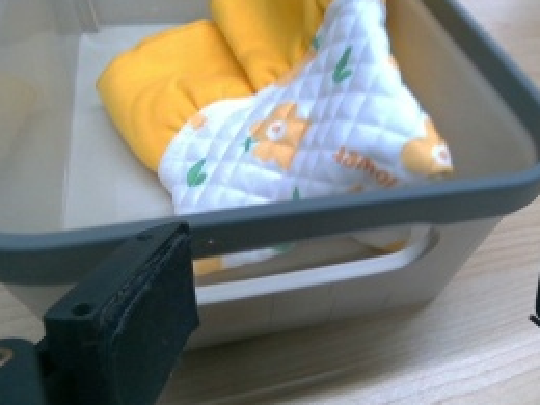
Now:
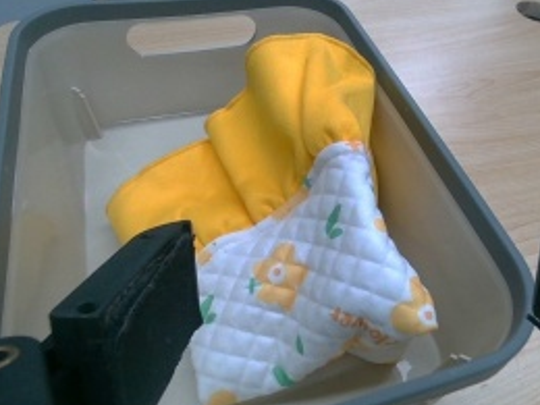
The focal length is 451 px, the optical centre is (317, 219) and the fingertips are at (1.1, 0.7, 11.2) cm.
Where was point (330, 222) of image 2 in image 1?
[338, 69]
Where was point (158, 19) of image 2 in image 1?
out of view
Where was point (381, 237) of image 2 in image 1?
[394, 74]
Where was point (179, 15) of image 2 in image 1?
out of view
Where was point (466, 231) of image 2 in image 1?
[485, 93]
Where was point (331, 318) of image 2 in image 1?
[334, 160]
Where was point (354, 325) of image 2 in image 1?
[359, 166]
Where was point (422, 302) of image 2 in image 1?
[437, 143]
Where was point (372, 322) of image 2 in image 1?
[380, 162]
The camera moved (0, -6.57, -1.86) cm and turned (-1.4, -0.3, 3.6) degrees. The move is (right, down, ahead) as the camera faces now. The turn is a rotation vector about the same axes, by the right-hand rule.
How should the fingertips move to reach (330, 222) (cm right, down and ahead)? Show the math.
Same point in image 1: (338, 69)
Lens distortion: small
With the camera's turn undone = (338, 69) rotated by (1.4, 0.3, -3.6) degrees = (331, 56)
Disparity in y = 56 - 222 = -166 px
Pixels from centre = 56 - 219 = -163 px
Depth = (focal length * move down - pixels from centre * move ahead) / disparity = (451 * (-6.57) - (-163) * (-1.86)) / (-166) = (-2963.07 - 303.18) / (-166) = -3266.25 / (-166) = 19.7 cm
Right of the camera = (x - centre x) * depth / focal length = (330 - 317) * 19.7 / 451 = 0.6 cm
Down from the camera = (y - centre y) * depth / focal length = (222 - 219) * 19.7 / 451 = 0.1 cm
Offset = (right, down, depth) - fingertips = (0.6, 0.1, 19.7) - (1.1, 0.7, 11.2) = (-0.5, -0.6, 8.5) cm
Between the fingers? no
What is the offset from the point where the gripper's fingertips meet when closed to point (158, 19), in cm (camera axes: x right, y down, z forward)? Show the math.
Same point in image 1: out of view, so can't triangulate
Estimated depth: about 28.0 cm
Right of the camera = (x - centre x) * depth / focal length = (158 - 317) * 28.0 / 451 = -9.9 cm
Down from the camera = (y - centre y) * depth / focal length = (19 - 219) * 28.0 / 451 = -12.4 cm
Offset = (right, down, depth) - fingertips = (-9.9, -12.4, 28.0) - (1.1, 0.7, 11.2) = (-11.0, -13.1, 16.8) cm
Between the fingers? no
